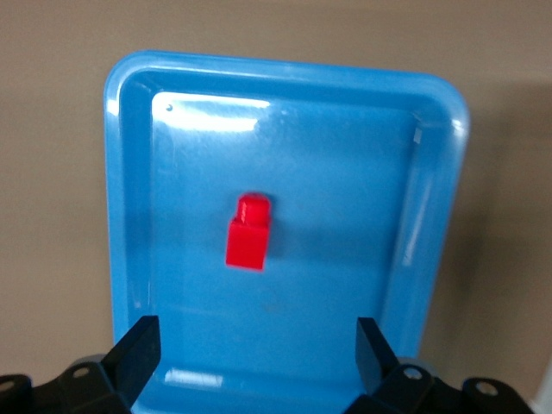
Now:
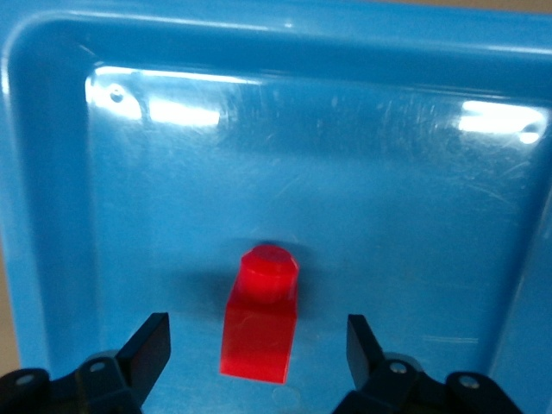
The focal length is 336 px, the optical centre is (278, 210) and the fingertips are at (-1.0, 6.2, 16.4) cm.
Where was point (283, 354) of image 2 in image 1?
[261, 250]
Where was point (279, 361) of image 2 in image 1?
[259, 255]
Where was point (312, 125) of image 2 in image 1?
[279, 124]
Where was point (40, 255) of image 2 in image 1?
[126, 204]
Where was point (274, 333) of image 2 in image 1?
[256, 238]
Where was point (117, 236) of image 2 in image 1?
[166, 190]
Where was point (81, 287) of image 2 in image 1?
[144, 222]
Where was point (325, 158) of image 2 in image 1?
[286, 143]
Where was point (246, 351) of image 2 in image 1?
[240, 249]
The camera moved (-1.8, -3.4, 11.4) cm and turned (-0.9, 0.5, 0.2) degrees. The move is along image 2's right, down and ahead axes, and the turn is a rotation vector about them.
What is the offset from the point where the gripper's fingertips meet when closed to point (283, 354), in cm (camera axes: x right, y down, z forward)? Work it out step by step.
In image 1: (261, 250)
Lens distortion: small
Without the rotation = (261, 250) rotated by (0.9, -0.5, -0.2) degrees = (258, 245)
Parallax in y = 245 - 354 = -109 px
Pixels from centre = 245 - 210 = 35 px
Depth = (focal length * move down - pixels from centre * move ahead) / parallax = (336 * (-3.4) - 35 * 11.4) / (-109) = (-1142.4 - 399) / (-109) = -1541.4 / (-109) = 14.1 cm
Right of the camera = (x - centre x) * depth / focal length = (283 - 278) * 14.1 / 336 = 0.2 cm
Down from the camera = (y - centre y) * depth / focal length = (354 - 210) * 14.1 / 336 = 6.0 cm
Offset = (right, down, depth) - fingertips = (0.2, 6.0, 14.1) - (-1.0, 6.2, 16.4) = (1.2, -0.2, -2.3) cm
If I closed now, would that point be between the fingertips? yes
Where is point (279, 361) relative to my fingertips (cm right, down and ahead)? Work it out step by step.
In image 1: (259, 255)
Lens distortion: small
Without the rotation = (259, 255) rotated by (0.9, -0.5, -0.2) degrees = (256, 250)
Parallax in y = 250 - 361 = -111 px
Pixels from centre = 250 - 210 = 40 px
Depth = (focal length * move down - pixels from centre * move ahead) / parallax = (336 * (-3.4) - 40 * 11.4) / (-111) = (-1142.4 - 456) / (-111) = -1598.4 / (-111) = 14.4 cm
Right of the camera = (x - centre x) * depth / focal length = (279 - 278) * 14.4 / 336 = 0.0 cm
Down from the camera = (y - centre y) * depth / focal length = (361 - 210) * 14.4 / 336 = 6.5 cm
Offset = (right, down, depth) - fingertips = (0.0, 6.5, 14.4) - (-1.0, 6.2, 16.4) = (1.0, 0.3, -2.0) cm
If I closed now, would that point be between the fingertips? yes
